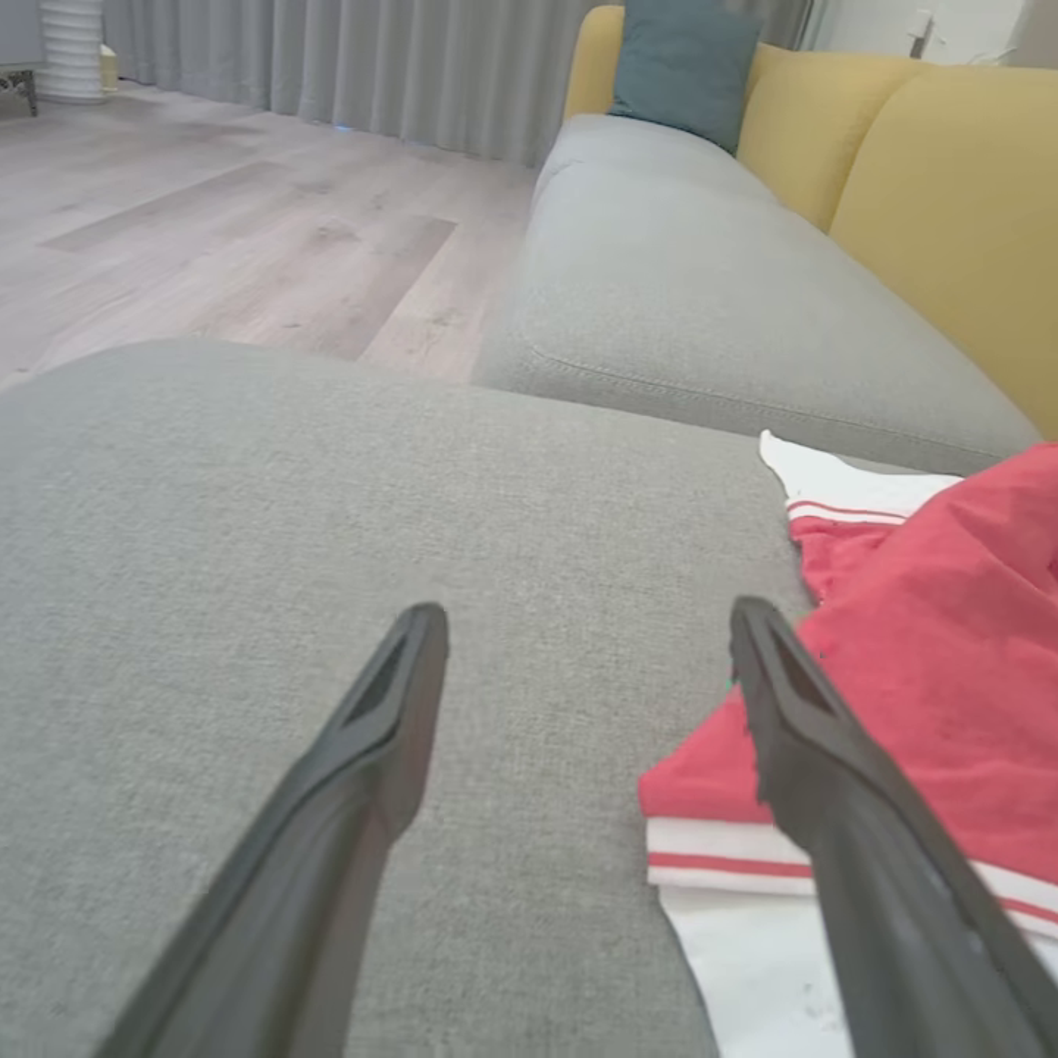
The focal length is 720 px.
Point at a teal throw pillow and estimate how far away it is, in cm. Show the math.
Location: (685, 56)
Edges: (619, 56), (747, 81)
Size in the image = √((747 - 619)² + (81 - 56)²) = 130 px
Physical size ≈ 43.7 cm
Depth = focal length · physical size / size in the image = 720 · 43.7 / 130 = 242.0 cm
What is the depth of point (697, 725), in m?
0.237
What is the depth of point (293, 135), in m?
2.866
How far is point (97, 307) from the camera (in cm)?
124.4
